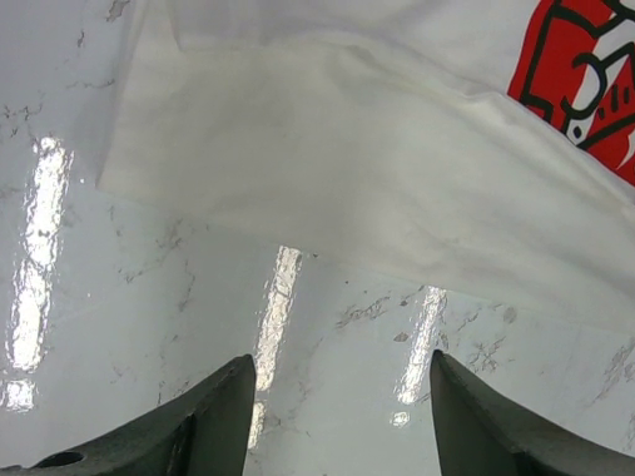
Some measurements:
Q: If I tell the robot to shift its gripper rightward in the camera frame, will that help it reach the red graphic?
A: yes
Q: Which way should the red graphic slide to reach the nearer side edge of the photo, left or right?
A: right
